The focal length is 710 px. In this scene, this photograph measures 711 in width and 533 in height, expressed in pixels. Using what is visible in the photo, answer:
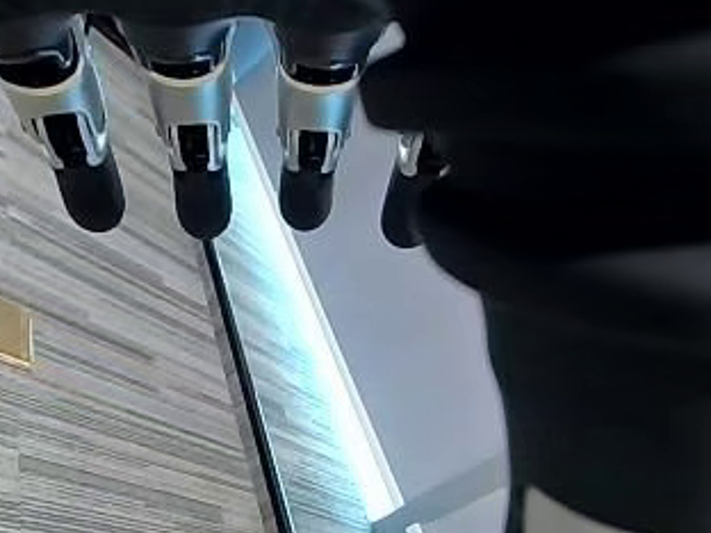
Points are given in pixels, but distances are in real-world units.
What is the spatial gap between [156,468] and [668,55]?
104.5 centimetres

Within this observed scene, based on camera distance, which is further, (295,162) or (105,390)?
(105,390)

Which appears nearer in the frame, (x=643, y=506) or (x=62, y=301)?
(x=643, y=506)

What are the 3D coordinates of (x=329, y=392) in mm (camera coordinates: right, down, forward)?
(-53, 278, 1571)

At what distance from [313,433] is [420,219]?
1.397m

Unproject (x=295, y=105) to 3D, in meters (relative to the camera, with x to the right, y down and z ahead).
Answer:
(-0.014, -0.035, 0.173)

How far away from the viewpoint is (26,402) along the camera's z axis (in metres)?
0.875

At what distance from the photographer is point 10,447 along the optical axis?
0.807 metres

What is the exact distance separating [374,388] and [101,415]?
70.2 centimetres

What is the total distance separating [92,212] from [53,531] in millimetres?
742

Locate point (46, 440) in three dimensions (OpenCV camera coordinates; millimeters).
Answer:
(-398, 220, 859)

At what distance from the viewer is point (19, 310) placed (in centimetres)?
97.0

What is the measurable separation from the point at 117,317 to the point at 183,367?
0.152 meters

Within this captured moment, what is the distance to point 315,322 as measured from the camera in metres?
1.686

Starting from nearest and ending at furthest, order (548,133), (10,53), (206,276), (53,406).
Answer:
1. (548,133)
2. (10,53)
3. (53,406)
4. (206,276)

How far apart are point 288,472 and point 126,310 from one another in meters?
0.412

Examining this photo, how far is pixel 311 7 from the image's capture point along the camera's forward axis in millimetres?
94

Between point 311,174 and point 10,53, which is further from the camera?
point 311,174

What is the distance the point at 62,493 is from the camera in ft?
2.715

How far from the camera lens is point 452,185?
0.066m

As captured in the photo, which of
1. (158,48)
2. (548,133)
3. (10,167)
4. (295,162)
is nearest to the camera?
(548,133)

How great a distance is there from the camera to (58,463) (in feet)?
2.802

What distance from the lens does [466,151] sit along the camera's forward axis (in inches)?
2.47
